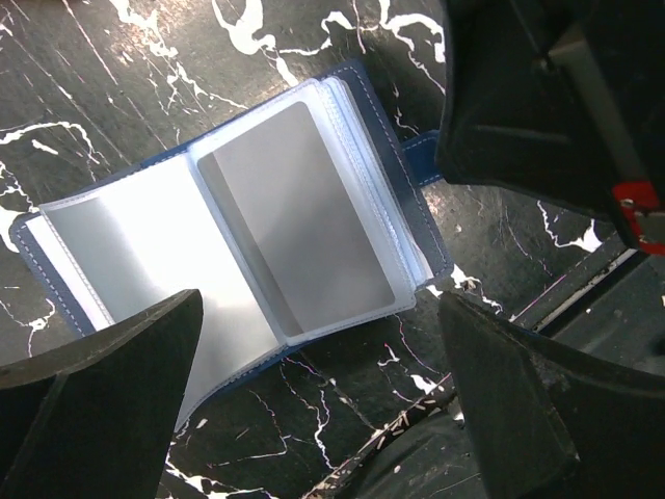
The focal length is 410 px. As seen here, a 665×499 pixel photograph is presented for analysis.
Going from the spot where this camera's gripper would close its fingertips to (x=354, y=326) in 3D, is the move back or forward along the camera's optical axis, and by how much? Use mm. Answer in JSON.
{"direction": "forward", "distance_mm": 43}

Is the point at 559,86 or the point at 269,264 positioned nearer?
the point at 559,86

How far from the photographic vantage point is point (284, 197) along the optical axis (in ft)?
0.53

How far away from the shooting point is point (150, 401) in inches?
4.16

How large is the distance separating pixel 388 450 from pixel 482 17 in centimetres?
19.3

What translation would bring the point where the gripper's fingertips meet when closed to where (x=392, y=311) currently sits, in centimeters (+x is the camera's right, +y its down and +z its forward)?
(2.9, 0.5, 1.3)

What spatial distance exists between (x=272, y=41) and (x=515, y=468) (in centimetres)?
17.3

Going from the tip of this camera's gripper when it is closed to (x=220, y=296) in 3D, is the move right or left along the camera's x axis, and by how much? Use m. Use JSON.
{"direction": "left", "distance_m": 0.043}

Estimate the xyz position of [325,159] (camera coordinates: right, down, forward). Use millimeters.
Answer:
(0, -36, 156)

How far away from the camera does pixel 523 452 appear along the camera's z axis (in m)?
0.09

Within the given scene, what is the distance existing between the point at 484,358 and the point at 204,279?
4.53 inches

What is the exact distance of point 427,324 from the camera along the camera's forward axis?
0.20 meters

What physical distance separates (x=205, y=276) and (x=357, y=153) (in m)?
0.08

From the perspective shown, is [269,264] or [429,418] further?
[429,418]

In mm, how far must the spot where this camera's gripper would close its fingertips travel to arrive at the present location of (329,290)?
17

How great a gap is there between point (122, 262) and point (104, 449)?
0.309ft

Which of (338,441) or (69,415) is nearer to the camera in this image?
(69,415)

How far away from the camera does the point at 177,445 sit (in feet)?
0.64

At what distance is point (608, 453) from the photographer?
63mm

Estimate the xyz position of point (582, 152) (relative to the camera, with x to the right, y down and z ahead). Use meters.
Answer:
(0.048, -0.019, 0.075)

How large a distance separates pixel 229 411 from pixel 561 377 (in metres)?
0.16

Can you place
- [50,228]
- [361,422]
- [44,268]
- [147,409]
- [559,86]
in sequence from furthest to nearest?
[361,422] → [44,268] → [50,228] → [147,409] → [559,86]

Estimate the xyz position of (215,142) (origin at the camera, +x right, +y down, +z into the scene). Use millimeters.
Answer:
(-44, -44, 164)

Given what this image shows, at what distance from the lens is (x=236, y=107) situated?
17.4 cm

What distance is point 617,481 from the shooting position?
0.210 feet

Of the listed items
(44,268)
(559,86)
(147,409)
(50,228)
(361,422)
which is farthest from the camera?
(361,422)

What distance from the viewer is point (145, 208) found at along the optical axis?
0.17m
